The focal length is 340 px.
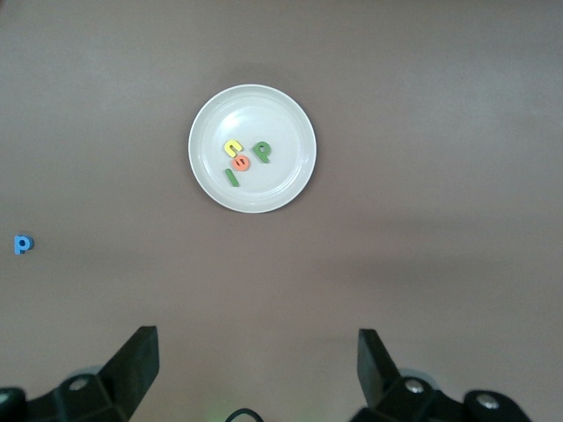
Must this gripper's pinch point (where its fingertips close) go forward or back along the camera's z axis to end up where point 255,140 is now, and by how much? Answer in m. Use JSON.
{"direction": "forward", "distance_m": 0.383}

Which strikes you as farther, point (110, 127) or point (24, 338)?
point (24, 338)

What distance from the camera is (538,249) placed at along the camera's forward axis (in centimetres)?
59.7

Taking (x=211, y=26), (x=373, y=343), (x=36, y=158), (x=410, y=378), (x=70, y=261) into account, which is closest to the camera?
(x=410, y=378)

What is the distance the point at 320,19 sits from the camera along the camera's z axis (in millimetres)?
515

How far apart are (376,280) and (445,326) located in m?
0.16

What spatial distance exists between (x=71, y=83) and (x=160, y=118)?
0.14 meters

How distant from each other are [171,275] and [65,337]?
0.779 feet

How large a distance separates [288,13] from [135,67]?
0.25m

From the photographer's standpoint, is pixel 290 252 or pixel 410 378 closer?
pixel 410 378

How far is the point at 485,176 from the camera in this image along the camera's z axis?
1.869 ft

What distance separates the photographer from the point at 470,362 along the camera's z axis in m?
0.64

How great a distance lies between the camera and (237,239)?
586mm

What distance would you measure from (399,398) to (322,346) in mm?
565

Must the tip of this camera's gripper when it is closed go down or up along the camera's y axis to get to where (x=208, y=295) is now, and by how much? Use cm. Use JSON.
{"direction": "down", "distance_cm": 8.9}

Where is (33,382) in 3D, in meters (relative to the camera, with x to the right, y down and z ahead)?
(-0.472, 0.322, 0.638)

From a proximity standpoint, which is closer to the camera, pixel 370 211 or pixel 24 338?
pixel 370 211

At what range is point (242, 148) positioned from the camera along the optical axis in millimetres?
547

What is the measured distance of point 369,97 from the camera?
54.0 cm

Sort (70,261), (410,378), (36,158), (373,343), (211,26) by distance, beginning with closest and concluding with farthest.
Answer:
(410,378), (373,343), (211,26), (36,158), (70,261)

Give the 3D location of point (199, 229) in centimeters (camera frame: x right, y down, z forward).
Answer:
(-14.4, 3.0, 58.1)

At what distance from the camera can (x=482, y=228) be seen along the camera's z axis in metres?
0.59

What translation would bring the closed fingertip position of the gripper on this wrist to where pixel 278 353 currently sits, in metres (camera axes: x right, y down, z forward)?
(0.001, 0.203, 0.467)

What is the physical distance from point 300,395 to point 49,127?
0.64 m

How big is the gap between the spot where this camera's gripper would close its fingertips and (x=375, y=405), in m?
0.08

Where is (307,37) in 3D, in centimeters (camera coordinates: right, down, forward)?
(3.6, -26.9, 52.0)

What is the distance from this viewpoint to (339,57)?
527 mm
